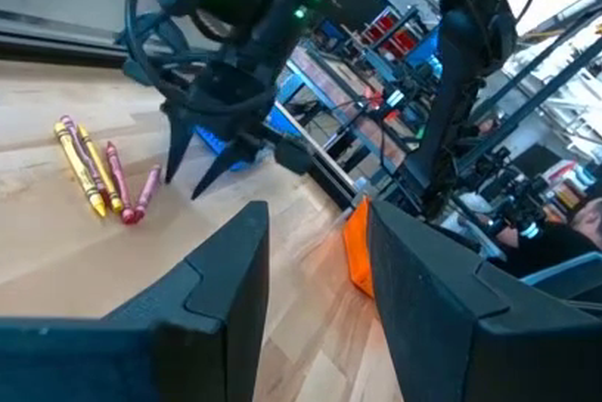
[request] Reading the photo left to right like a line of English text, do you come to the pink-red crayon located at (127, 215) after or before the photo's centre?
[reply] Before.
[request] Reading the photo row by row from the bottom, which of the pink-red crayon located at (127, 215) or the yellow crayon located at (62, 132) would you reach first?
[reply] The pink-red crayon.
